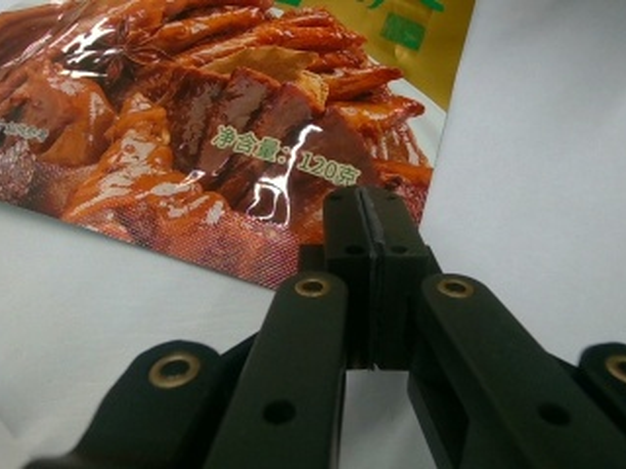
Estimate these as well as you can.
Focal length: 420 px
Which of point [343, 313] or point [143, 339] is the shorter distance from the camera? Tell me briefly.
Going with point [343, 313].
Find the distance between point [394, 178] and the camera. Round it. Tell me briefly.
It's about 0.12 metres away.
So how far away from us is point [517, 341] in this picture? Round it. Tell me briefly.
The camera is 0.06 metres from point [517, 341].
